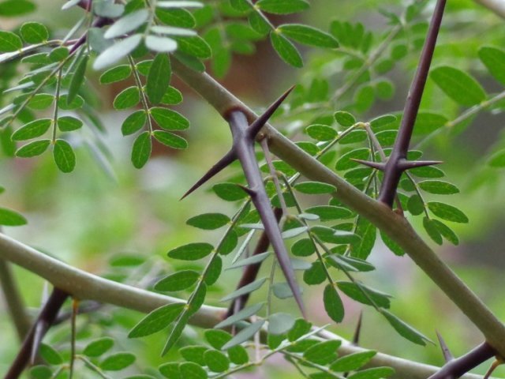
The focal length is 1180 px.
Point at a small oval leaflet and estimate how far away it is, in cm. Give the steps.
Position in the image: (191, 251)
Edge pixels: (168, 255), (213, 248)
Apparent span = √((213 - 168)² + (255 - 248)²) = 46 px
Physical span ≈ 1.7 cm
Depth = focal length × physical span / apparent span = 1180 × 1.7 / 46 = 43.6 cm
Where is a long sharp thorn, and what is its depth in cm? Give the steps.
Position in the image: (213, 170)
Edge pixels: (180, 199), (234, 152)
Apparent span = √((234 - 180)² + (199 - 152)²) = 72 px
Physical span ≈ 2.4 cm
Depth = focal length × physical span / apparent span = 1180 × 2.4 / 72 = 39.3 cm
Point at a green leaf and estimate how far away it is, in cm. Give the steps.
Position in the image: (308, 35)
Edge pixels: (277, 28), (338, 44)
Apparent span = √((338 - 277)² + (44 - 28)²) = 63 px
Physical span ≈ 2.5 cm
Depth = focal length × physical span / apparent span = 1180 × 2.5 / 63 = 46.8 cm
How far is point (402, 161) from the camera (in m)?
0.423
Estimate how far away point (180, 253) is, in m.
0.433
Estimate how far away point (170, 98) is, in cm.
44.2
